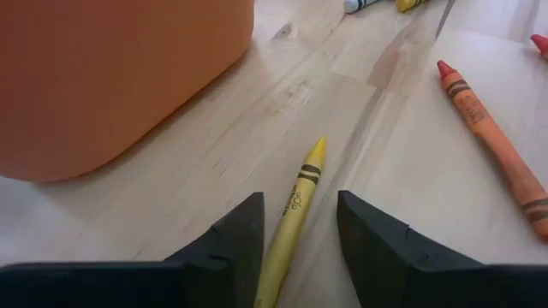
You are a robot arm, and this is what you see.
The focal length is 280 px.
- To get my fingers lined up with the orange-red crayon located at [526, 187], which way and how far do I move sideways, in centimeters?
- Estimate: 7.5cm to the right.
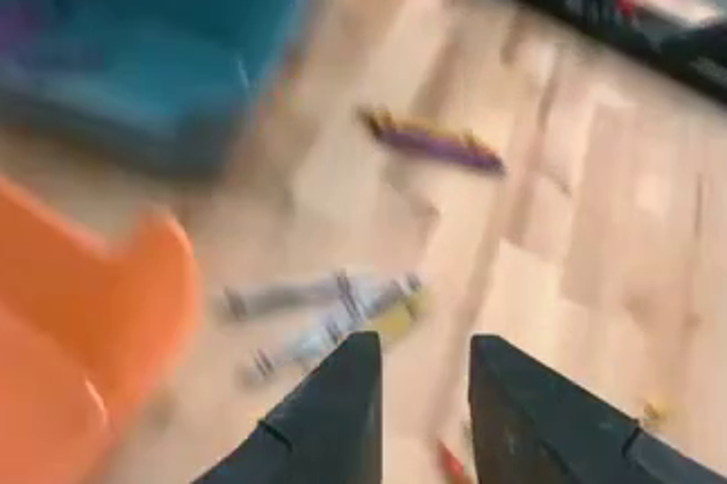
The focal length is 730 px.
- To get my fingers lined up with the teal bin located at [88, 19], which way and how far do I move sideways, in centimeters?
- Estimate: 18.5cm to the left.
